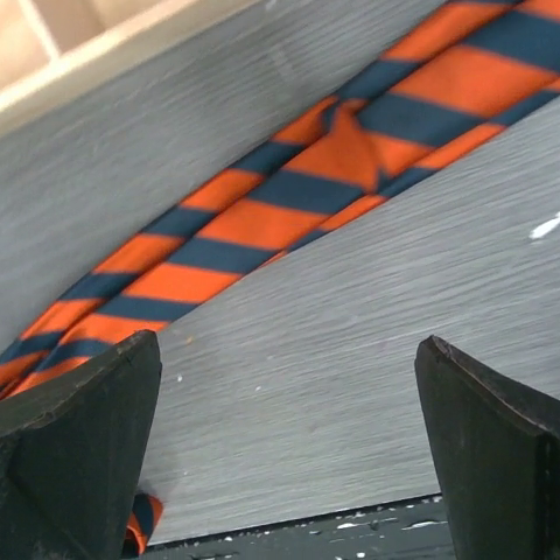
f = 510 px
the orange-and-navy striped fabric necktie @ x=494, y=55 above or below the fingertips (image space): above
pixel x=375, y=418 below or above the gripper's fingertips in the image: below
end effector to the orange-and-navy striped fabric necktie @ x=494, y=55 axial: 121mm
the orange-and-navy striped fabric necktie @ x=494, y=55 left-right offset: right: 84mm
